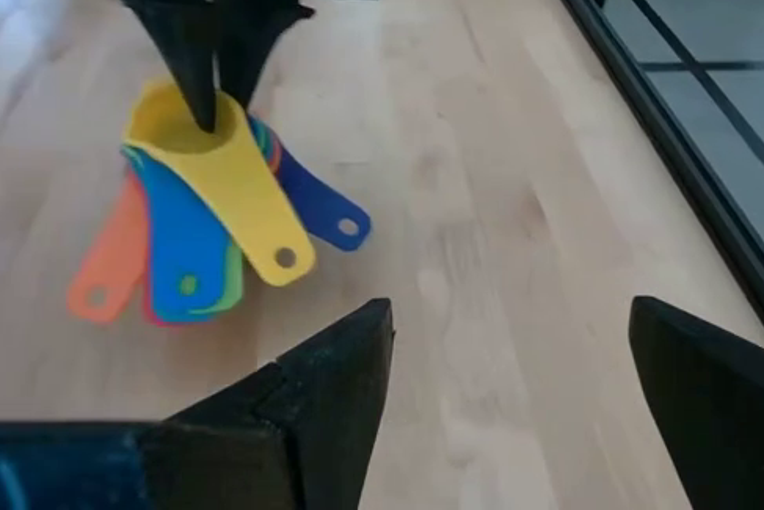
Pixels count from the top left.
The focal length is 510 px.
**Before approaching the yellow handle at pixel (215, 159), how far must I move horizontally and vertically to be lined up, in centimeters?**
Left: 12.7 centimetres, then up: 0.3 centimetres

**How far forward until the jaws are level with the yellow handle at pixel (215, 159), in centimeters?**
14.3 centimetres

